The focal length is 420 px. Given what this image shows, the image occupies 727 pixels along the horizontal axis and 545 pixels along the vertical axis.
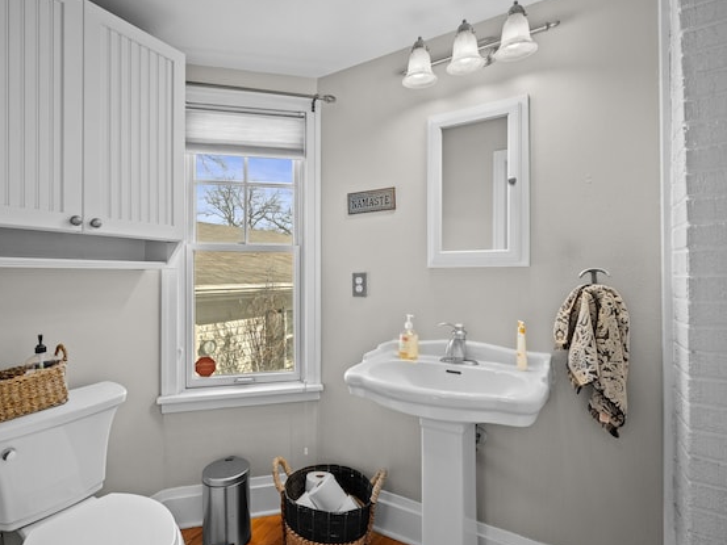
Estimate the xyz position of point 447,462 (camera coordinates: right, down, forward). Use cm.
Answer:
(30, 69, 153)

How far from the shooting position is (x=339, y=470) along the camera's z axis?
7.01 feet

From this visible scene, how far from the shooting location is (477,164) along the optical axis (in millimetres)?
1874

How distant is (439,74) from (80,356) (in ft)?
6.61

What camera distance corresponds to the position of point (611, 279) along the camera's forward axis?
1592 mm

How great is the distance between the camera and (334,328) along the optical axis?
2272 millimetres

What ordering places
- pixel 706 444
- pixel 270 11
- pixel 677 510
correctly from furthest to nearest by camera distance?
pixel 270 11 → pixel 677 510 → pixel 706 444

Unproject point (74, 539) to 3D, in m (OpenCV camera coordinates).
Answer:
(-0.88, 0.81, 1.25)

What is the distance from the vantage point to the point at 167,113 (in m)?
1.81

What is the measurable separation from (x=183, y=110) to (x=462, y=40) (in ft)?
4.03

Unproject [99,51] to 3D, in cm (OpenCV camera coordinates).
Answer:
(-99, -83, 155)

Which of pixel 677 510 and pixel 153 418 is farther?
pixel 153 418

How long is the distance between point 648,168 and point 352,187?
1.27 meters

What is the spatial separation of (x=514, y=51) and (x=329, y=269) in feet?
4.28

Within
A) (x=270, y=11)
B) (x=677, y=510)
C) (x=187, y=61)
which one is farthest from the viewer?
(x=187, y=61)

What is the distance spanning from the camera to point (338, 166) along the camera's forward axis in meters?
2.25

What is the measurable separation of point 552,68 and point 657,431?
4.62ft

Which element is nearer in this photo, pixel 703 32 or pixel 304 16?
pixel 703 32

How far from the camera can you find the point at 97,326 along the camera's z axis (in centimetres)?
180

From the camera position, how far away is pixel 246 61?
212cm

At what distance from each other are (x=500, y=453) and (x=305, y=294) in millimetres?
1210

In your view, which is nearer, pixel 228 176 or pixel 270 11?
pixel 270 11

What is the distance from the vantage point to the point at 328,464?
226 cm
